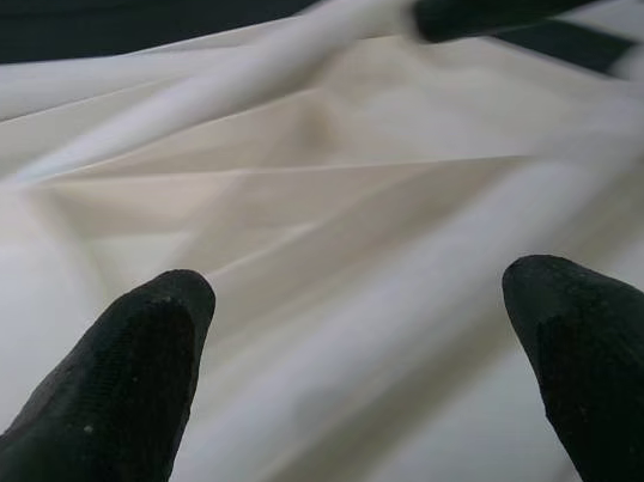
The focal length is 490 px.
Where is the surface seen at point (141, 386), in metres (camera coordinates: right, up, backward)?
(-0.025, -0.021, -0.068)

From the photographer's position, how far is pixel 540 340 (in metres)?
0.085

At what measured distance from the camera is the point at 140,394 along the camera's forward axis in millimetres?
68

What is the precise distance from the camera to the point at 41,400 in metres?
0.061

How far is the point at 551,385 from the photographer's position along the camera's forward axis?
8.2cm

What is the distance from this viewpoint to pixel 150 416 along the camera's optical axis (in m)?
0.071

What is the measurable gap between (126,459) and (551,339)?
2.66 inches

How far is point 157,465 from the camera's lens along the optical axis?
0.075 m

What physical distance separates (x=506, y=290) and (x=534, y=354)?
1.6 centimetres

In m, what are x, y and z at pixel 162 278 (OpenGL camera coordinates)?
(-0.031, -0.007, -0.094)

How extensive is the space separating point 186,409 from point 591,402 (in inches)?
2.66

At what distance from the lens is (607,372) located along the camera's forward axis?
67 millimetres

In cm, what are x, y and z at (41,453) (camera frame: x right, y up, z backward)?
(-3.2, -2.4, -5.5)

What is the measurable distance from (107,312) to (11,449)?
0.026m

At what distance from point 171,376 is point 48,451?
25mm

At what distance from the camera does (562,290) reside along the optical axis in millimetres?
80

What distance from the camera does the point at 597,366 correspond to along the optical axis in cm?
6.9

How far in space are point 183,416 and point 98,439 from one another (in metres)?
0.031
